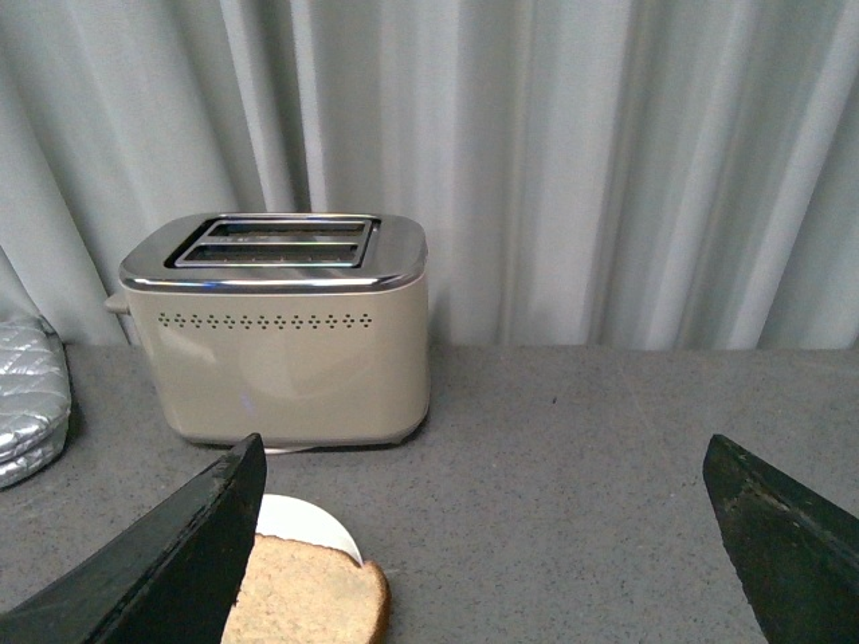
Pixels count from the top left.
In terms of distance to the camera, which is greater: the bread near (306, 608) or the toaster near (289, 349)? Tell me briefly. The toaster is further away.
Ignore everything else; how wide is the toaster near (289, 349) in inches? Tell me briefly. roughly 9.3 inches
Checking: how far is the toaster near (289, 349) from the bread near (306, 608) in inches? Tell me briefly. That's roughly 7.4 inches.
